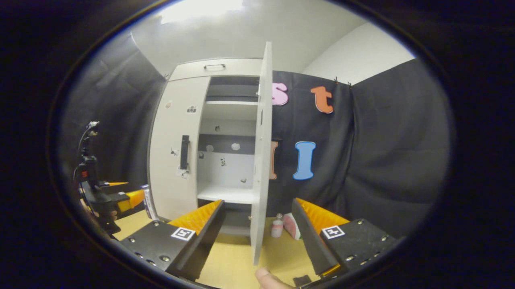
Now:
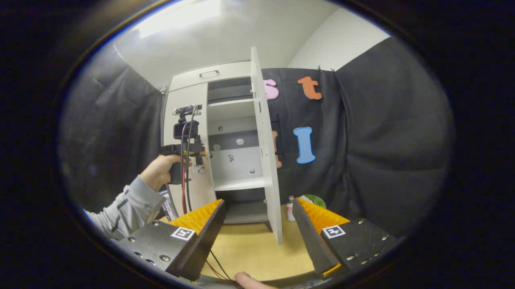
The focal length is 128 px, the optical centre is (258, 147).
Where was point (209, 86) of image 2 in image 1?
[212, 80]
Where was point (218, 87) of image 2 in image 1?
[221, 83]
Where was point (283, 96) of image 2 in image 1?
[291, 103]
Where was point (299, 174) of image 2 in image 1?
[293, 190]
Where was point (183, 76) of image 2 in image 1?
[188, 66]
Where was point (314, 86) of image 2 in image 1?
[327, 98]
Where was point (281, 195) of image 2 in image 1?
[268, 208]
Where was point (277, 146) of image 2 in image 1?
[275, 158]
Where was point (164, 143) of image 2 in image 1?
[152, 135]
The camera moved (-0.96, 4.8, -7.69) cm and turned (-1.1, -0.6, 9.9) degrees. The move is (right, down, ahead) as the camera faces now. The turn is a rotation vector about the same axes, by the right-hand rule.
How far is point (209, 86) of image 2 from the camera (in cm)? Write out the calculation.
Match in image 1: (212, 80)
Lens distortion: too large to triangulate
Depth by eye ≈ 60.3 cm
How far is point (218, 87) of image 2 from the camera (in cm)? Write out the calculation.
Match in image 1: (221, 83)
Lens distortion: too large to triangulate
Depth by eye ≈ 64.0 cm
